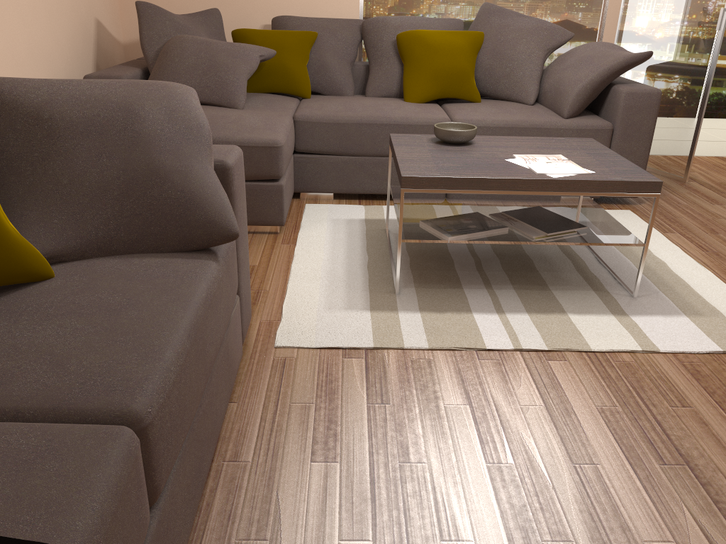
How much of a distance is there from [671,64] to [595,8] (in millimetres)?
793

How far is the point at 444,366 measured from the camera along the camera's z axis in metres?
2.33

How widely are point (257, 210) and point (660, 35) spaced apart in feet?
11.3

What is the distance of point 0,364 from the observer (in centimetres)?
125

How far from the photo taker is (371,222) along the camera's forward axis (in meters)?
3.74

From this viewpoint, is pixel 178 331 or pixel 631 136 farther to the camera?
pixel 631 136

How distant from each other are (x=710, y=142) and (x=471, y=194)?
3965 mm

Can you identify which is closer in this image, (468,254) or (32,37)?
(468,254)

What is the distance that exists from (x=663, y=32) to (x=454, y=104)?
1.78m

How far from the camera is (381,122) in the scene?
3910 mm

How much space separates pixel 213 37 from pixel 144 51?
0.58 metres

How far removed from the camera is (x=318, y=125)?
391 centimetres

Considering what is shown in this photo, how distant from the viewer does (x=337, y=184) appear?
13.4ft

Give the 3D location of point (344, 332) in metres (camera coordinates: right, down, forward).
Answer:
(-0.07, 0.24, 2.52)

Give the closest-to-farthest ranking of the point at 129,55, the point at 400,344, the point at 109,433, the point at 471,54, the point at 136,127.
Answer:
the point at 109,433 → the point at 136,127 → the point at 400,344 → the point at 471,54 → the point at 129,55

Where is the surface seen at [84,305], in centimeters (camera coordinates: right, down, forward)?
(-65, 8, 147)

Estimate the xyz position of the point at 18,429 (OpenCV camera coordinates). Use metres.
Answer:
(-0.59, 0.27, 1.08)

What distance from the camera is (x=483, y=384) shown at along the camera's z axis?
2.22 meters

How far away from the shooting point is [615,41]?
5133mm

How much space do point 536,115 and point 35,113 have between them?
10.2ft

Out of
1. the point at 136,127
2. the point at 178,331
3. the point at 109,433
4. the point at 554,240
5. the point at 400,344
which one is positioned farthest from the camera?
the point at 554,240

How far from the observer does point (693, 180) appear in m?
4.81

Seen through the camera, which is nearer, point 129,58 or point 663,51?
point 663,51
